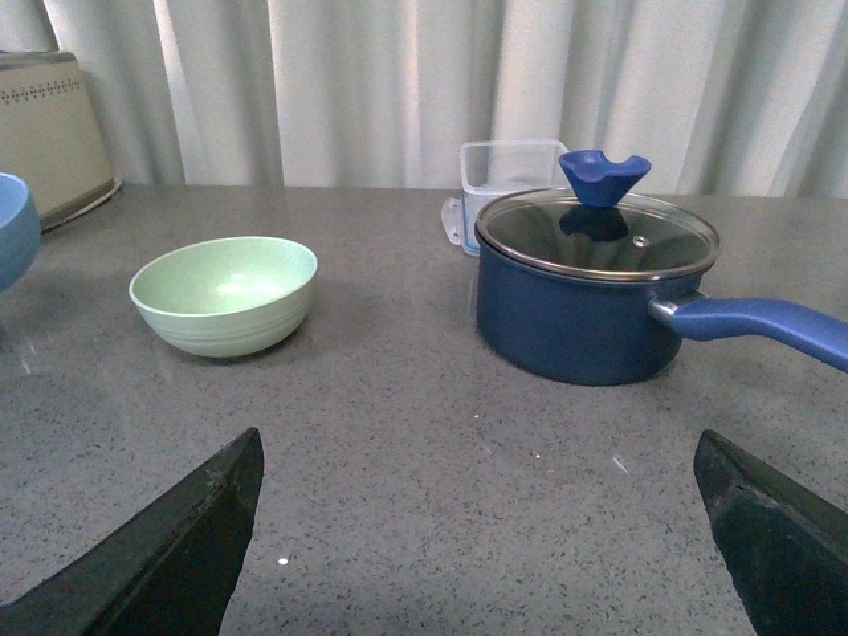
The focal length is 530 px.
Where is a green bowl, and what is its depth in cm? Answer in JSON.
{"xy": [225, 297], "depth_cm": 45.4}
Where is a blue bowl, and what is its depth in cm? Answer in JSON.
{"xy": [19, 215], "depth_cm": 34.8}
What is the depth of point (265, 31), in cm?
69.6
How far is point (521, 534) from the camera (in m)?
0.27
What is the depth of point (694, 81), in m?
0.67
